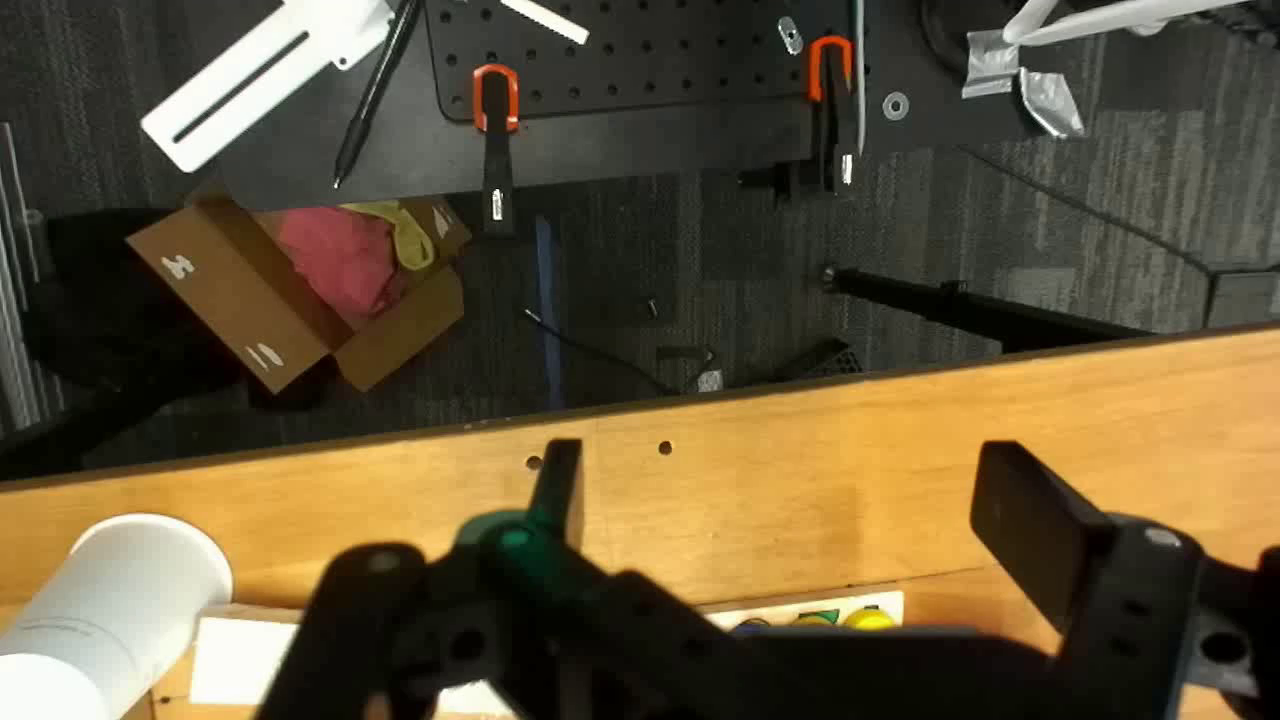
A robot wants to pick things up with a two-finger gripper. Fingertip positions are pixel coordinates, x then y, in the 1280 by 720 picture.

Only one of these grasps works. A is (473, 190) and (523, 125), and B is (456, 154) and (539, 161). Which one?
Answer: B

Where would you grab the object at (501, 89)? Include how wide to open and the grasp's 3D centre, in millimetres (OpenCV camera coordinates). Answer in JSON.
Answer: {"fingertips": [[469, 157], [526, 160]], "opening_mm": 37, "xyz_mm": [-98, -137, 489]}

